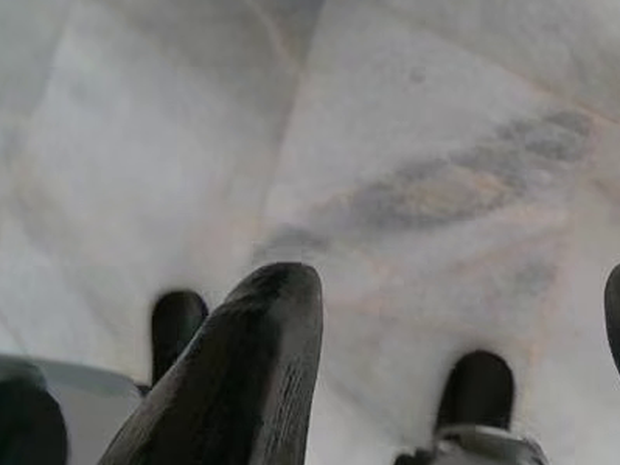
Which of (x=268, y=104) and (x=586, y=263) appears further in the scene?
(x=268, y=104)

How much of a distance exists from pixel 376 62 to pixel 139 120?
29.1 cm

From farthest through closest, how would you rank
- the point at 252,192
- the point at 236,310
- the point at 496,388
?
the point at 252,192, the point at 496,388, the point at 236,310

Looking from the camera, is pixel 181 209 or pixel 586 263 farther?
pixel 181 209

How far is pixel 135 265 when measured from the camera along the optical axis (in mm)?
750

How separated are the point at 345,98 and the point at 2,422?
18.93 inches

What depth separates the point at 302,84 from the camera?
727 mm

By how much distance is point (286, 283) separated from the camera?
0.09 m

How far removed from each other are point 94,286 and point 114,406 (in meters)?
0.36

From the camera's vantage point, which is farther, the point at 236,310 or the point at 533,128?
the point at 533,128

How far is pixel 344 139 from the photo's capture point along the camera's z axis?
0.70 meters

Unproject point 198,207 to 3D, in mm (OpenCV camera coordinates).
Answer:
(-126, -28, 740)

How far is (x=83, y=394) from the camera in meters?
0.41

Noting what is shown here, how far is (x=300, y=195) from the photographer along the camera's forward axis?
0.71m

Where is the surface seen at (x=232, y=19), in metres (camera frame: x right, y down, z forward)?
(-0.091, -0.252, 0.763)

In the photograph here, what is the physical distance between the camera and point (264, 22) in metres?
0.75

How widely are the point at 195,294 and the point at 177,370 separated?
661mm

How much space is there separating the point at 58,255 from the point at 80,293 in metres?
0.05

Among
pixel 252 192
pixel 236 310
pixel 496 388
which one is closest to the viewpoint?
pixel 236 310

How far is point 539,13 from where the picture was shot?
2.189ft

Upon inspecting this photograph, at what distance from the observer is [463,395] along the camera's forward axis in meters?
0.62

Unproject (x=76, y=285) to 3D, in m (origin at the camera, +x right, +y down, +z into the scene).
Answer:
(-0.269, 0.062, 0.766)

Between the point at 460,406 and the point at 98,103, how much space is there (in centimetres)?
55.2
